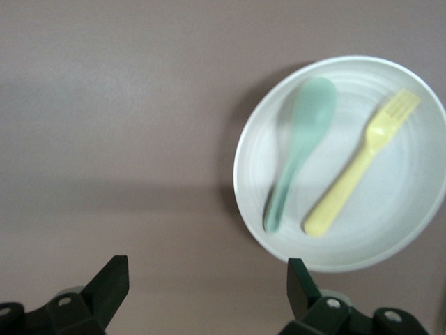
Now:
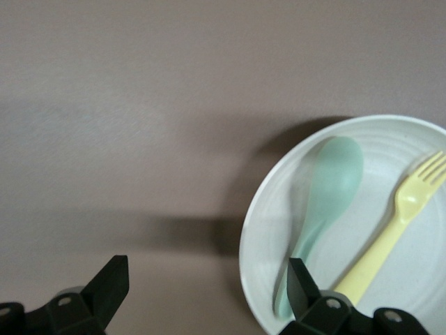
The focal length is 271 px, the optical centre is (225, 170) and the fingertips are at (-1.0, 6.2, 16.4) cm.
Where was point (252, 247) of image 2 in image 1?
[244, 174]
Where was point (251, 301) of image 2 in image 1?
[247, 221]
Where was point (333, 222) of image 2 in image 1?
[311, 152]
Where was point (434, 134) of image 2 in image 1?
[399, 73]
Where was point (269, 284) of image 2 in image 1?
[259, 205]
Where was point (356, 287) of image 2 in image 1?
[332, 207]
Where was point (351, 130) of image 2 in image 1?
[327, 72]
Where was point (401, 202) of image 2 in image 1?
[370, 135]
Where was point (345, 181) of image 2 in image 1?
[320, 115]
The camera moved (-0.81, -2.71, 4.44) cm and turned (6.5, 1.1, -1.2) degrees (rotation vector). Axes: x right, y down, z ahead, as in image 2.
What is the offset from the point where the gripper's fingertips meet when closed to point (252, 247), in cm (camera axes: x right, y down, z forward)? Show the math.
In image 1: (244, 174)
Lens distortion: small
Corrected for the turn = (244, 174) rotated by (-6.5, -1.1, 1.2) degrees = (238, 205)
Shift in y = 205 − 247 = -42 px
Pixels from centre = 205 − 170 = 35 px
Depth = (focal length × move down − pixels from centre × move ahead) / shift = (271 × (-2.71) − 35 × 4.44) / (-42) = (-734.41 − 155.4) / (-42) = -889.81 / (-42) = 21.2 cm
Right of the camera = (x − centre x) × depth / focal length = (252 − 225) × 21.2 / 271 = 2.1 cm
Down from the camera = (y − centre y) × depth / focal length = (247 − 170) × 21.2 / 271 = 6.0 cm
From the fingertips = (right, down, depth) − fingertips = (2.1, 6.0, 21.2) − (-1.0, 6.2, 16.4) = (3.1, -0.2, 4.8) cm
Between the fingers? no
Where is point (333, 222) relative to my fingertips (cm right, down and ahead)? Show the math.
In image 1: (311, 152)
Lens distortion: small
Corrected for the turn = (311, 152) rotated by (-6.5, -1.1, 1.2) degrees = (305, 185)
Shift in y = 185 − 222 = -37 px
Pixels from centre = 185 − 170 = 15 px
Depth = (focal length × move down − pixels from centre × move ahead) / shift = (271 × (-2.71) − 15 × 4.44) / (-37) = (-734.41 − 66.6) / (-37) = -801.01 / (-37) = 21.6 cm
Right of the camera = (x − centre x) × depth / focal length = (333 − 225) × 21.6 / 271 = 8.6 cm
Down from the camera = (y − centre y) × depth / focal length = (222 − 170) × 21.6 / 271 = 4.1 cm
From the fingertips = (right, down, depth) − fingertips = (8.6, 4.1, 21.6) − (-1.0, 6.2, 16.4) = (9.6, -2.1, 5.2) cm
Between the fingers? no
